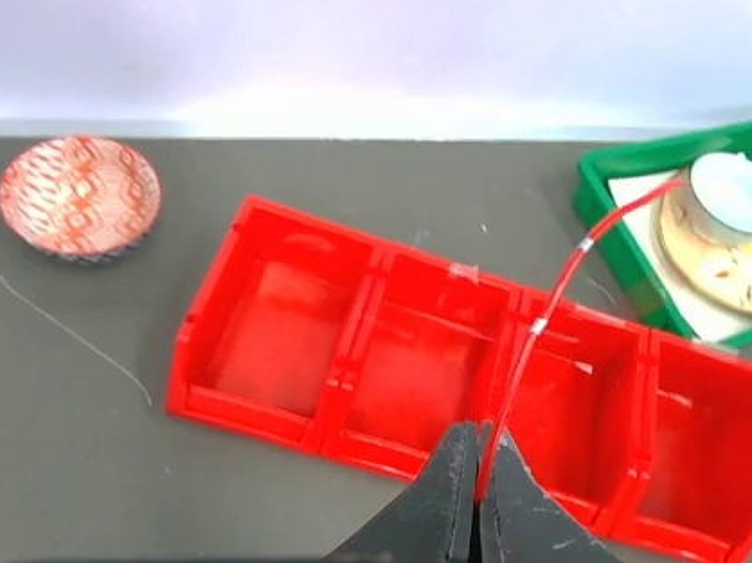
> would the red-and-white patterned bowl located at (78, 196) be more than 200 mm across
No
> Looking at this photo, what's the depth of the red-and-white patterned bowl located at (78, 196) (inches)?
24 in
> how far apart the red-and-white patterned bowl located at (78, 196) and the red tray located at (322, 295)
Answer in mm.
223 mm
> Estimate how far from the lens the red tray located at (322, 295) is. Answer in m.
0.63 m
